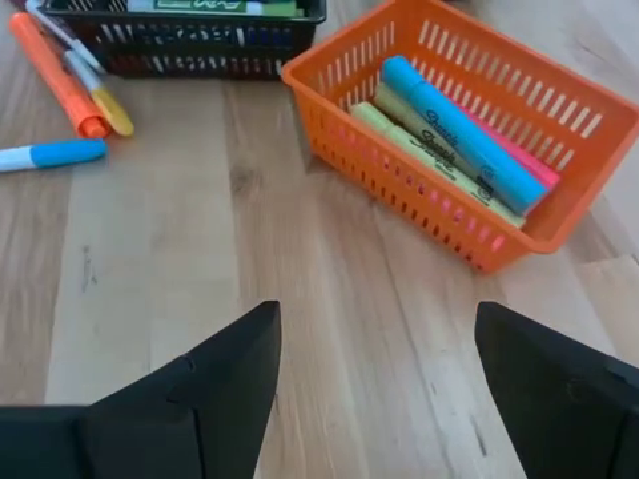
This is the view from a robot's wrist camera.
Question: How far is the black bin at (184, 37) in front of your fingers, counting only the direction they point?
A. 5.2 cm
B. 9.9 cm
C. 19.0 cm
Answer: C

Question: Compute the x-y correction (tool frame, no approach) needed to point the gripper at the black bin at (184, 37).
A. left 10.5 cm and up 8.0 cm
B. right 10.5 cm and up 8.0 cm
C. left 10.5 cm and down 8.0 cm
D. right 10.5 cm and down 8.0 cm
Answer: A

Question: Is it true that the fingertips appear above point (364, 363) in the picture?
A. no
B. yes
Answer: B

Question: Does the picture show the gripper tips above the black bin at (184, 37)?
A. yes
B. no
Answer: B

